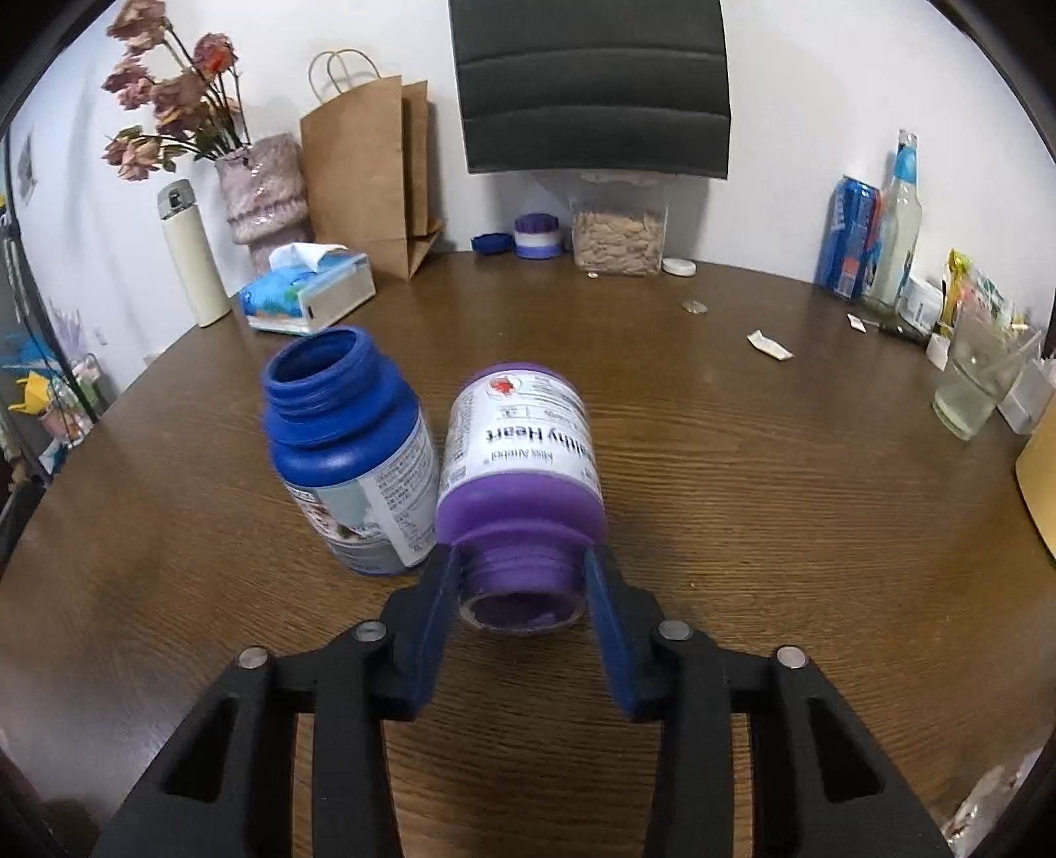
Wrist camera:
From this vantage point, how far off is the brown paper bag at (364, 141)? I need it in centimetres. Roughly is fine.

35 cm.

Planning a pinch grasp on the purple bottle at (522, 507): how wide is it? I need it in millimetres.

55 mm.

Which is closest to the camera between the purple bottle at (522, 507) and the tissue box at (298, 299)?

The purple bottle.

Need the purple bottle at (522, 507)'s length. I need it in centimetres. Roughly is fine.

10 cm.

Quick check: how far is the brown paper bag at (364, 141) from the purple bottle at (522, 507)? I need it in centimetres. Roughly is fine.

48 cm.

